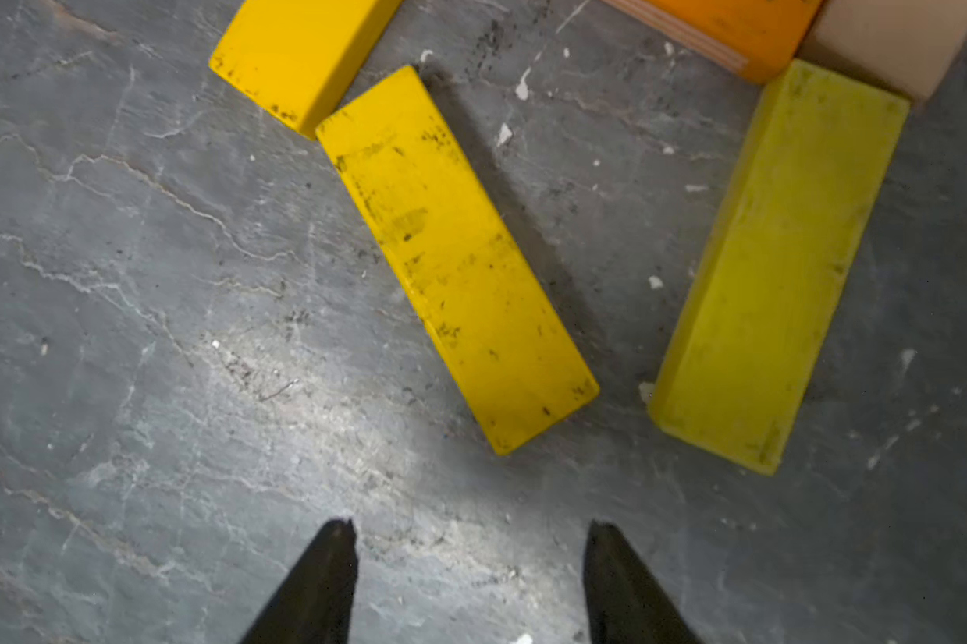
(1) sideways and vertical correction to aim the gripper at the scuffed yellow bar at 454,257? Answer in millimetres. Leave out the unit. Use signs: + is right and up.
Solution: -7, 27
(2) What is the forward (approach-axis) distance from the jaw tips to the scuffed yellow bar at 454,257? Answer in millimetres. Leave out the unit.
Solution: 53
